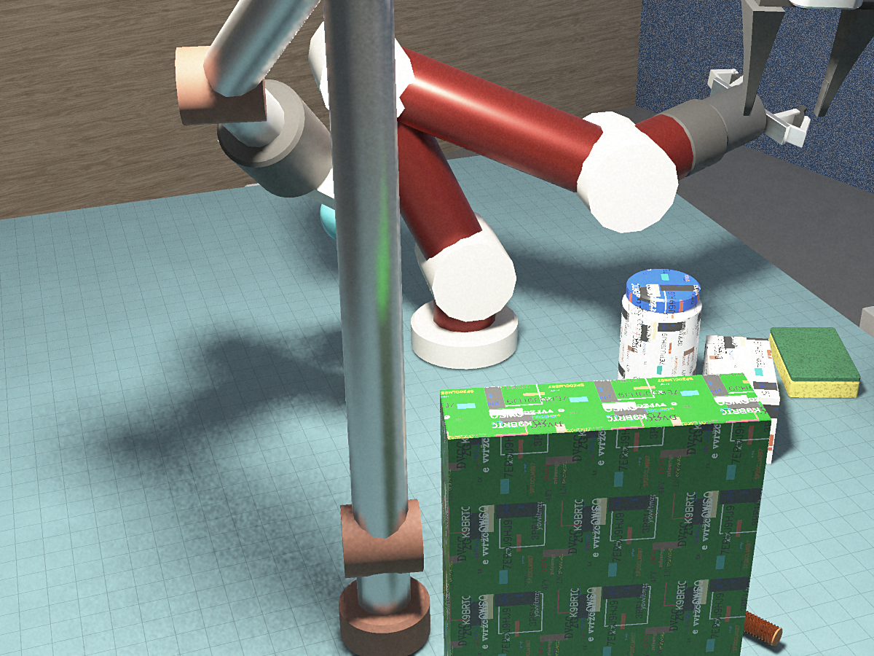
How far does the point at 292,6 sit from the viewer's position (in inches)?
29.50

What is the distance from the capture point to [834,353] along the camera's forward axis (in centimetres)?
128.3

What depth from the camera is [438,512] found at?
109.6cm

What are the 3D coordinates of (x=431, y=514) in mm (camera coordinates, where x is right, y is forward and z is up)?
(-5, 1093, -165)

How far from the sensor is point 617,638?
814 millimetres

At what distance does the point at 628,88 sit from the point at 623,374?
12.754ft

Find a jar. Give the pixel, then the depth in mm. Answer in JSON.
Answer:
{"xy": [659, 325], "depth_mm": 1146}

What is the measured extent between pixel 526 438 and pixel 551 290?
76.0cm

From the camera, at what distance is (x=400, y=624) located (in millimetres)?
919

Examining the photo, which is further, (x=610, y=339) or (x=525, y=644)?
(x=610, y=339)

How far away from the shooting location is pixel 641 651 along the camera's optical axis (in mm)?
821

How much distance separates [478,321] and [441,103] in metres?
0.258

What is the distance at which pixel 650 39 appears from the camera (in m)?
4.787

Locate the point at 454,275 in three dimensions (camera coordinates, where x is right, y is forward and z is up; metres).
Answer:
(0.018, 1.266, 0.054)

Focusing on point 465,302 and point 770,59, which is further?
point 770,59

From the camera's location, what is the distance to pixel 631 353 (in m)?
1.176

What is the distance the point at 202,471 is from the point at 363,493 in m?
0.328

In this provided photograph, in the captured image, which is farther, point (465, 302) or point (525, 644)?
point (465, 302)
